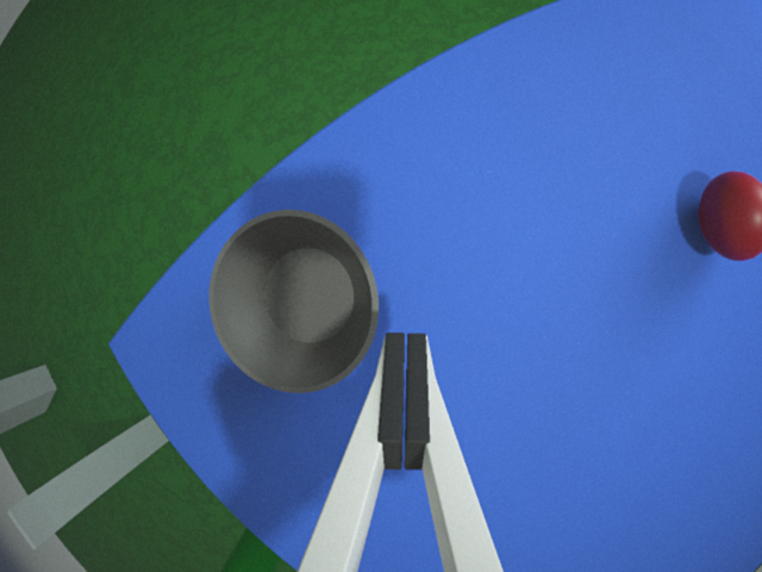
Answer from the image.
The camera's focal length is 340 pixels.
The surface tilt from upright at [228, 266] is 17 deg.
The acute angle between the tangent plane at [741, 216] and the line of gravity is 41 deg.
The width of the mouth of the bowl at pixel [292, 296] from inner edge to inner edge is 7.7 cm.
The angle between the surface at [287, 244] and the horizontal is 60 deg.
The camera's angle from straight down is 8 deg.
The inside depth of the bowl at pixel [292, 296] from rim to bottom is 3.1 cm.
